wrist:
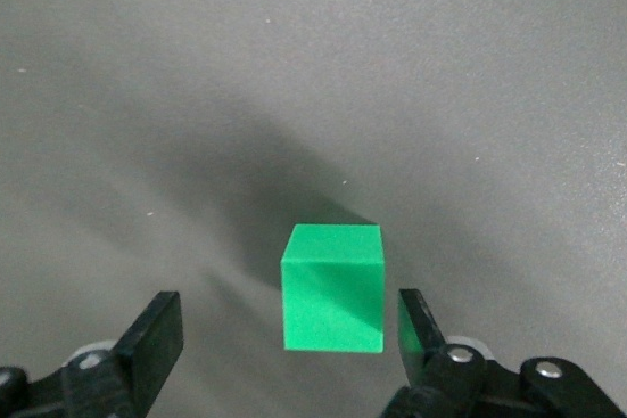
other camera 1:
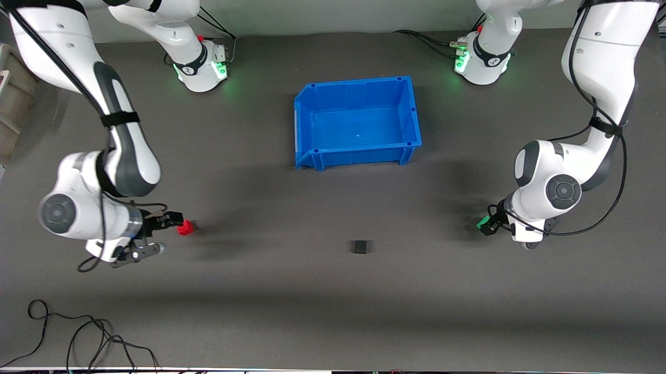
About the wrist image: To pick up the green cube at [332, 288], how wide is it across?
0.034 metres
